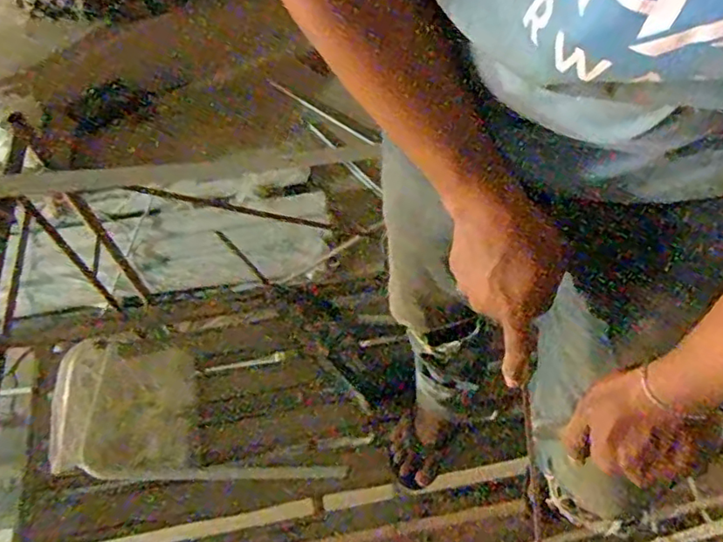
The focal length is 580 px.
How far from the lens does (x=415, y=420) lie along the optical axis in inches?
42.72

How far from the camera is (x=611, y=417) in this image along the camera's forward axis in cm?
44.1

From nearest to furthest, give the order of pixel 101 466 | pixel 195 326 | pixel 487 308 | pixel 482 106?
pixel 482 106 < pixel 487 308 < pixel 101 466 < pixel 195 326

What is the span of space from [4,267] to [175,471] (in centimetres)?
72.3

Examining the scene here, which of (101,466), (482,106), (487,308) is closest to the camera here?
(482,106)

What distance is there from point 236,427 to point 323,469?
0.603 ft

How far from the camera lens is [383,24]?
1.168ft

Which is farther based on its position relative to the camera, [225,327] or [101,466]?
[225,327]

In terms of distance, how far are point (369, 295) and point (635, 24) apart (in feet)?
3.31

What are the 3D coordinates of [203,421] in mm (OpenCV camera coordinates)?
(-298, 284, 1104)

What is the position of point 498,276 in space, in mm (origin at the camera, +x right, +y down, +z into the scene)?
(98, 4, 418)

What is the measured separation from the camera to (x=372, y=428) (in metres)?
1.11

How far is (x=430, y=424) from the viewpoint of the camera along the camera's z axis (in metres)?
1.07

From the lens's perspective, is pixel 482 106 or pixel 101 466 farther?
pixel 101 466

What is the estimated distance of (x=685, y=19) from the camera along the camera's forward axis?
201 millimetres

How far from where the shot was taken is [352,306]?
120.0cm

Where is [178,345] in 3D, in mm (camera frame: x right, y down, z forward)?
(-358, 145, 1142)

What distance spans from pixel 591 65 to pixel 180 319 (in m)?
1.05

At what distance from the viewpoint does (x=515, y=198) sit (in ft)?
1.31

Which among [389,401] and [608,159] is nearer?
[608,159]

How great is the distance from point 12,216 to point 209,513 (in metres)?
0.91

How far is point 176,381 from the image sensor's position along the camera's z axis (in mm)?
1121

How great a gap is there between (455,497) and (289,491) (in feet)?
0.98
